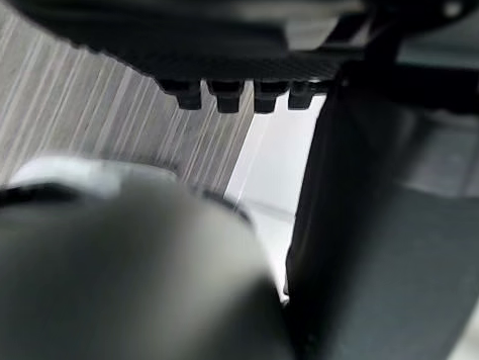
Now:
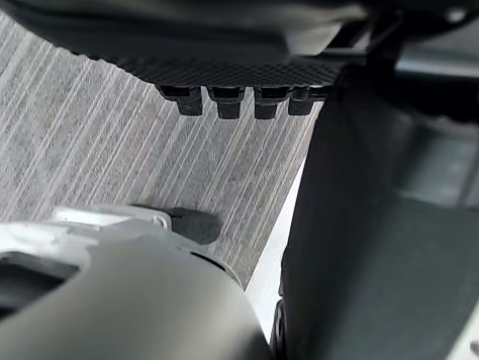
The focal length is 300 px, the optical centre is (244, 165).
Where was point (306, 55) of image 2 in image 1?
on the gripper
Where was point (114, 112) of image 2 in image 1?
[55, 62]
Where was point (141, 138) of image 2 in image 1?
[89, 88]
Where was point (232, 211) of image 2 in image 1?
[191, 160]
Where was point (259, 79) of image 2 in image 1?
on the gripper
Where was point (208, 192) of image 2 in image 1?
[165, 143]
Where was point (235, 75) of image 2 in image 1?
on the gripper
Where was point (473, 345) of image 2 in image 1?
hidden
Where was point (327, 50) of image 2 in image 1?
on the gripper
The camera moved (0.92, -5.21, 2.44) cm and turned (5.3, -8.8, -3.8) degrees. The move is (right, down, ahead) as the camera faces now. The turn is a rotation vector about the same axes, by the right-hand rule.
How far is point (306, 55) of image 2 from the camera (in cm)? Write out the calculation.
Same point in image 1: it moves with the camera, so can't triangulate
Depth ~ 6.1 cm
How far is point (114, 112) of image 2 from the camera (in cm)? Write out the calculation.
Same point in image 1: (55, 62)
Lens distortion: small
Corrected for the turn = (55, 62) rotated by (-5.3, 8.8, 3.8) degrees = (124, 89)
Shift in y = 89 - 112 = -23 px
Pixels from centre = 89 - 165 = -76 px
Depth = (focal length * move down - pixels from centre * move ahead) / shift = (300 * (-5.21) - (-76) * 2.44) / (-23) = (-1563 - (-185.44)) / (-23) = -1377.56 / (-23) = 59.9 cm
